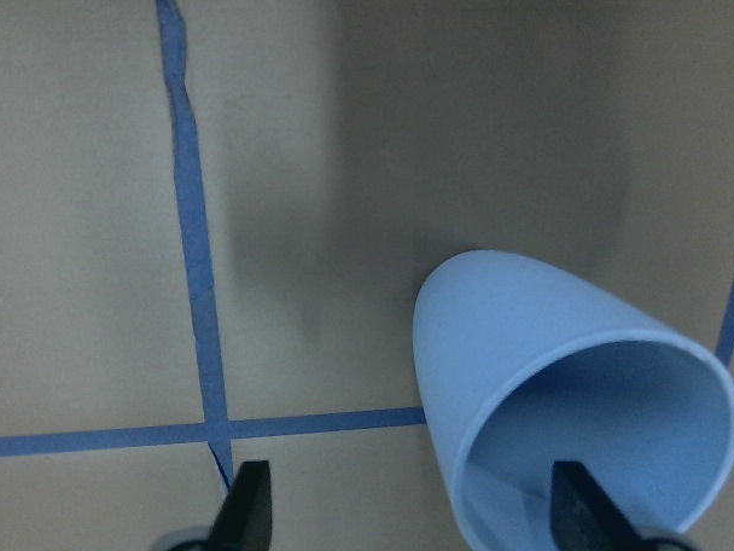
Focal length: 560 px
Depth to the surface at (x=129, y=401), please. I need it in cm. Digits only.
23.6
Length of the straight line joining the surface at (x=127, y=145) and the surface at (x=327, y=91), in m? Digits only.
0.075
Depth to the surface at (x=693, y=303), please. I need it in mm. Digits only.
260
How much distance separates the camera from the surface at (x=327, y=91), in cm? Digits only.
20.4
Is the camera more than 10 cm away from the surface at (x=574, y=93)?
yes
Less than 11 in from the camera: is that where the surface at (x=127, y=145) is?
yes
